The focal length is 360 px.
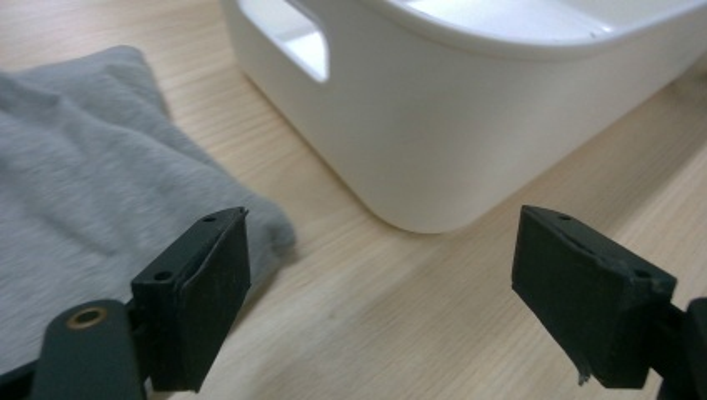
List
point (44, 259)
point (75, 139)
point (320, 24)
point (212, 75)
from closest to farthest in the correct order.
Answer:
1. point (320, 24)
2. point (44, 259)
3. point (75, 139)
4. point (212, 75)

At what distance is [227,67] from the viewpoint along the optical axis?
221 millimetres

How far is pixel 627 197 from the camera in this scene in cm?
18.1

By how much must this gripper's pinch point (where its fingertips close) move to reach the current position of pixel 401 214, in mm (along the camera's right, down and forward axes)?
(9, -1, 32)

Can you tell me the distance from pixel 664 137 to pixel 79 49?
1.177 ft

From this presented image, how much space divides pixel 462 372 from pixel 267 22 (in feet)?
0.722

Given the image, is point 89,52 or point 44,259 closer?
point 44,259

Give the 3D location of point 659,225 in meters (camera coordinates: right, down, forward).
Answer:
(0.147, 0.013, 0.171)

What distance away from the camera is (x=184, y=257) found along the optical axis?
0.230ft

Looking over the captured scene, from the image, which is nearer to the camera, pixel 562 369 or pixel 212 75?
pixel 562 369

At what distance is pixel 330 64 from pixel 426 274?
0.089 meters

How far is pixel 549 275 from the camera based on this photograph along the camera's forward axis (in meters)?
0.081

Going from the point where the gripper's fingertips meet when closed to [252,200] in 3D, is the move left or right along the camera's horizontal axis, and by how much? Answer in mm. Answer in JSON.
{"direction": "left", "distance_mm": 49}

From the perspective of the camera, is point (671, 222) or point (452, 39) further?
point (671, 222)

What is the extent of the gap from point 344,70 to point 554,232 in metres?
0.077

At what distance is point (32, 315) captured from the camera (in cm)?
12.5

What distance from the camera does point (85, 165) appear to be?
0.159 meters

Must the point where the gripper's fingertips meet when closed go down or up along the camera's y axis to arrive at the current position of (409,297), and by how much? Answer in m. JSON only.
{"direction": "down", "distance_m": 0.032}

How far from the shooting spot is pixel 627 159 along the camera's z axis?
19.8 cm

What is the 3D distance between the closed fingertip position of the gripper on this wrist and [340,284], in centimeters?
4.3

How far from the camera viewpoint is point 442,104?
0.095 metres

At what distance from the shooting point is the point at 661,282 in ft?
0.201

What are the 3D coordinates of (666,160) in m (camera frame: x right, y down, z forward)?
(0.176, -0.021, 0.200)

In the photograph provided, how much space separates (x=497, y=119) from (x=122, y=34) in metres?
0.250

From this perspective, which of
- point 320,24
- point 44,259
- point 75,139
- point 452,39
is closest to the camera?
point 452,39

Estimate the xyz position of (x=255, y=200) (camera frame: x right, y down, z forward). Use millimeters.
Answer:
(-37, 1, 139)

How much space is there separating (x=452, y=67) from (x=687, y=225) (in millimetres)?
169
